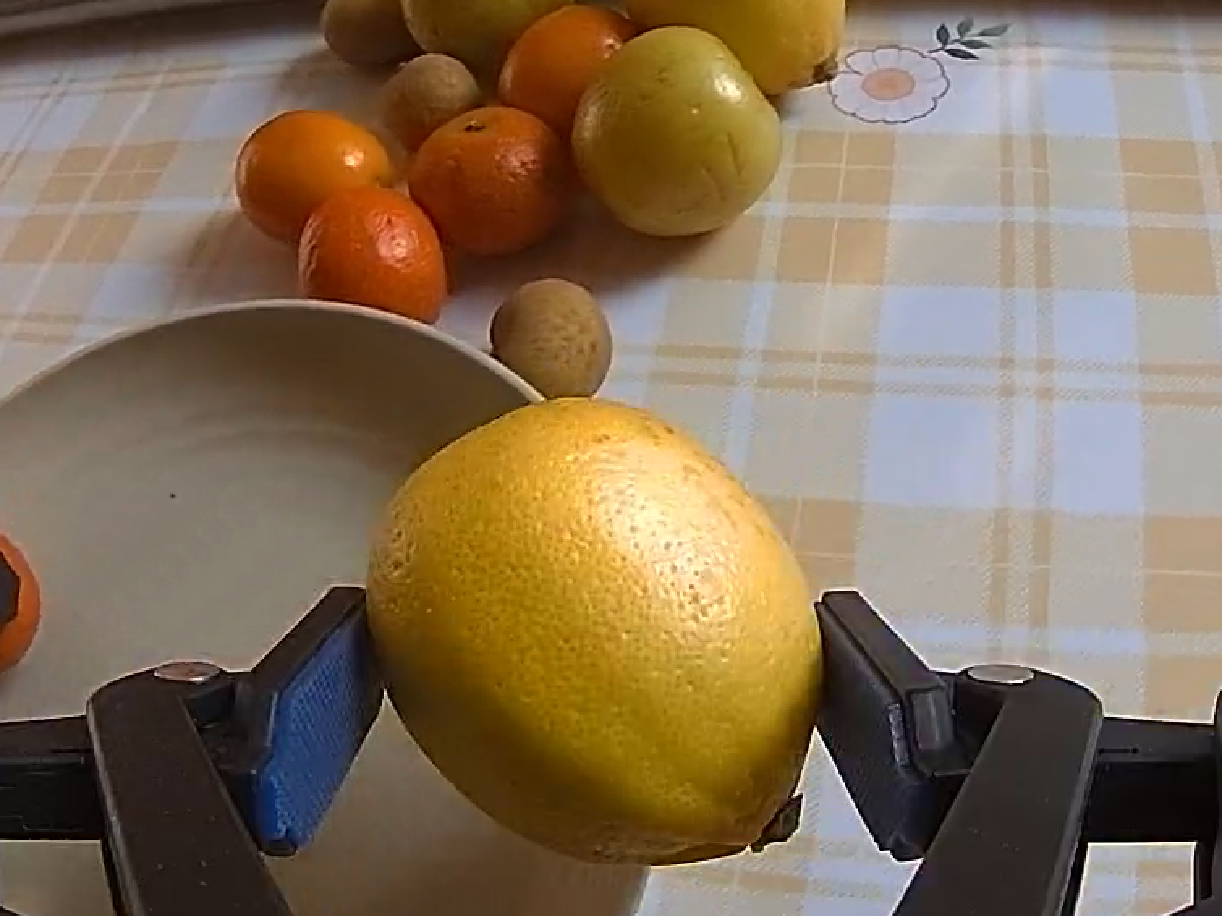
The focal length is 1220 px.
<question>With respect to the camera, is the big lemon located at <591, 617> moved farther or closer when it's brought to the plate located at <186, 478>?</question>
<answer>Farther</answer>
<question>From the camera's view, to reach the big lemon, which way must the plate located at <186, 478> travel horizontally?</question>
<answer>Right</answer>
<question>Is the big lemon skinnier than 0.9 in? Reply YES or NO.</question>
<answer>NO</answer>
